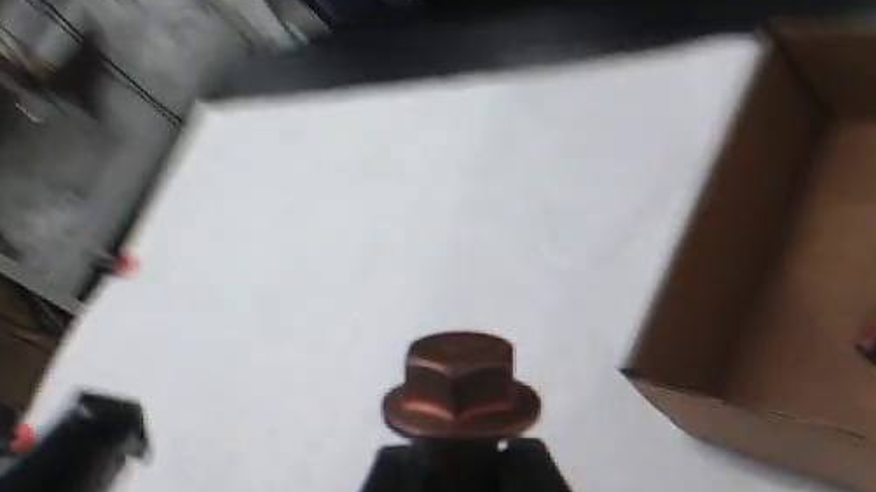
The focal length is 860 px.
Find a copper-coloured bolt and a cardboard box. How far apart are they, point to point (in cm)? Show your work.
Copper-coloured bolt: at (459, 393), depth ≈ 10.1 cm
Cardboard box: at (855, 140), depth ≈ 35.4 cm
Gap across the image ≈ 17.5 cm
Depth gap = 35.4 - 10.1 = 25.3 cm
Straight-line distance = sqrt(gap across the image^2 + depth gap^2) = sqrt(17.5^2 + 25.3^2) = 30.8 cm
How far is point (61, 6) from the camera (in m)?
2.57
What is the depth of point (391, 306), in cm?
47.9
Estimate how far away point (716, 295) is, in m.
0.33
